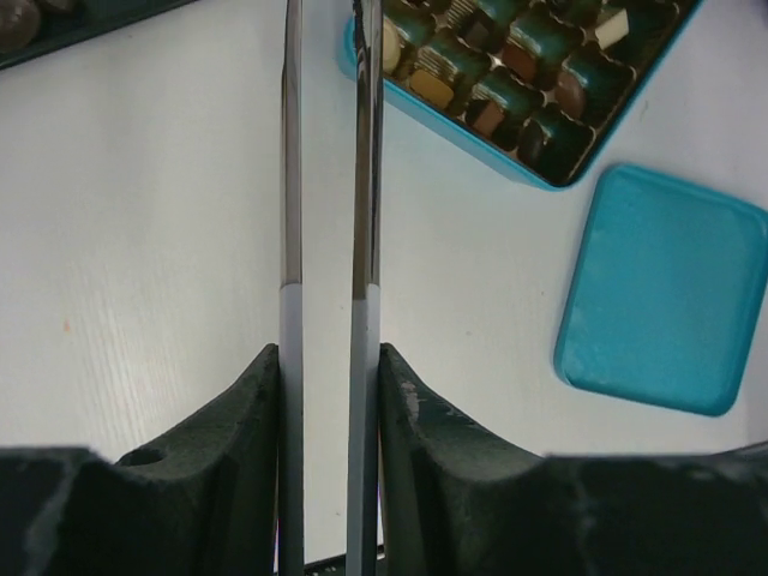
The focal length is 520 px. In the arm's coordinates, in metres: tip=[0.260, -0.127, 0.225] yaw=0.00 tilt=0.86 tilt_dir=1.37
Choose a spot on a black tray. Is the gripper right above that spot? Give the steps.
Black tray: at (83, 27)
Going straight down, the gripper lands at: (263, 304)
Error right in the image ≈ -0.104 m
Error up in the image ≈ 0.166 m
Image right, in the arm's axes = (cos(yaw), sin(yaw)) = (cos(0.00), sin(0.00)) = (1.000, 0.000)
Image up, in the arm's axes = (-sin(yaw), cos(yaw)) = (0.000, 1.000)
Move = error right × image right + error up × image up = -0.104 × (1.000, 0.000) + 0.166 × (0.000, 1.000) = (-0.104, 0.166) m
Target = tip + move = (0.260, -0.127) + (-0.104, 0.166) = (0.156, 0.039) m
Distance to move = √((-0.104)² + 0.166²) = 0.196 m
Lined up (within 0.02 m)? 0.196 ≥ 0.02, so no
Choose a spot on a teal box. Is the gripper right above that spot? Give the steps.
Teal box: at (581, 135)
Going straight down, the gripper lands at: (263, 304)
Error right in the image ≈ 0.211 m
Error up in the image ≈ 0.112 m
Image right, in the arm's axes = (cos(yaw), sin(yaw)) = (cos(0.00), sin(0.00)) = (1.000, 0.000)
Image up, in the arm's axes = (-sin(yaw), cos(yaw)) = (0.000, 1.000)
Move = error right × image right + error up × image up = 0.211 × (1.000, 0.000) + 0.112 × (0.000, 1.000) = (0.211, 0.112) m
Target = tip + move = (0.260, -0.127) + (0.211, 0.112) = (0.471, -0.015) m
Distance to move = √(0.211² + 0.112²) = 0.239 m
Lined up (within 0.02 m)? 0.239 ≥ 0.02, so no
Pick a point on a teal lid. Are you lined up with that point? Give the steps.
Teal lid: at (679, 243)
Going straight down, the gripper lands at: (263, 304)
Error right in the image ≈ 0.348 m
Error up in the image ≈ 0.042 m
Image right, in the arm's axes = (cos(yaw), sin(yaw)) = (cos(0.00), sin(0.00)) = (1.000, 0.000)
Image up, in the arm's axes = (-sin(yaw), cos(yaw)) = (0.000, 1.000)
Move = error right × image right + error up × image up = 0.348 × (1.000, 0.000) + 0.042 × (0.000, 1.000) = (0.348, 0.042) m
Target = tip + move = (0.260, -0.127) + (0.348, 0.042) = (0.608, -0.085) m
Distance to move = √(0.348² + 0.042²) = 0.351 m
Lined up (within 0.02 m)? 0.351 ≥ 0.02, so no
